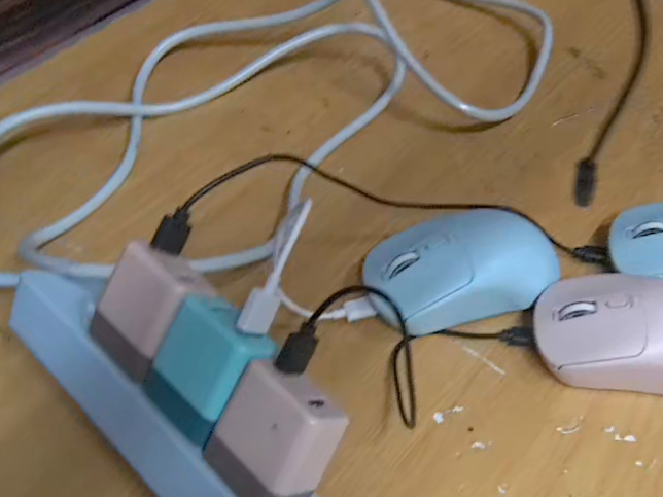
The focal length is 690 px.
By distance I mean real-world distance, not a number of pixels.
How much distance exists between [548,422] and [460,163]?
0.609 ft

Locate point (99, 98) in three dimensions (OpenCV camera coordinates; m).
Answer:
(-0.149, -0.087, 0.511)

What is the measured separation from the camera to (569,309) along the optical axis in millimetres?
330

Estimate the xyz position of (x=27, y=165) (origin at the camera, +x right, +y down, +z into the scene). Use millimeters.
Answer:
(-181, -42, 467)

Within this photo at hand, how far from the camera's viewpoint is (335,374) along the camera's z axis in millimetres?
347

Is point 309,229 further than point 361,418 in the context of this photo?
Yes

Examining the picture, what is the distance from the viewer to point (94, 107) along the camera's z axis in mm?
474

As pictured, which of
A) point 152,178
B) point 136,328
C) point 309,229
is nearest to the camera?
point 136,328

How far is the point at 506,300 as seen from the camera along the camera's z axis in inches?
13.73

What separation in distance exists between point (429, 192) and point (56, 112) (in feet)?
0.754

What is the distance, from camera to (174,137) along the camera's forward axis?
0.480 meters

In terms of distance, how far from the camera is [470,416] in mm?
323

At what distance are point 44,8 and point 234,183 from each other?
0.234 metres

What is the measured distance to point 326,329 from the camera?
366mm

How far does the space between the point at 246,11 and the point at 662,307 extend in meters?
0.392

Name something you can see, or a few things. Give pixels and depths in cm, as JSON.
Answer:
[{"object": "pink mouse", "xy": [639, 338], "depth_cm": 30.8}]

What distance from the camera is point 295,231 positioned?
361mm

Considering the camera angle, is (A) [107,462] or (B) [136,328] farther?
(A) [107,462]
